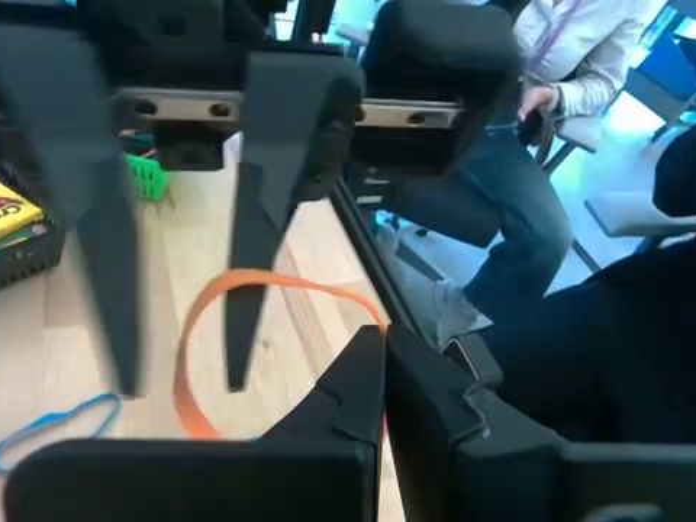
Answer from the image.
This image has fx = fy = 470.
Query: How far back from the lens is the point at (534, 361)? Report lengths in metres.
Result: 0.888 metres
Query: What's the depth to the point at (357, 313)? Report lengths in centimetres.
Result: 43.9 centimetres
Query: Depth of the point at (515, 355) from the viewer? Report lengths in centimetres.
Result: 91.1 centimetres
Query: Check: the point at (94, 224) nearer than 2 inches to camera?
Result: no
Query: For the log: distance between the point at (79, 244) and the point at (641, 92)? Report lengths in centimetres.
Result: 409.5 centimetres
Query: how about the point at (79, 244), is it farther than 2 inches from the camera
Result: yes
